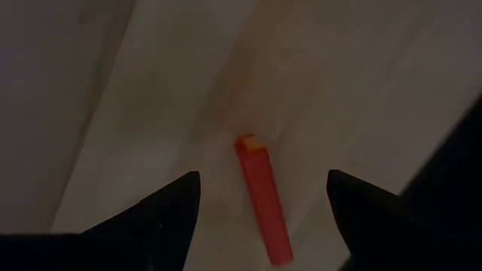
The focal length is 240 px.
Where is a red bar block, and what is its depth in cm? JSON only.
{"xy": [264, 202], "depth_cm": 12.3}
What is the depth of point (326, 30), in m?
0.12
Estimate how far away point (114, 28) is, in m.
0.11
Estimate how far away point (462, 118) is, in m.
0.15
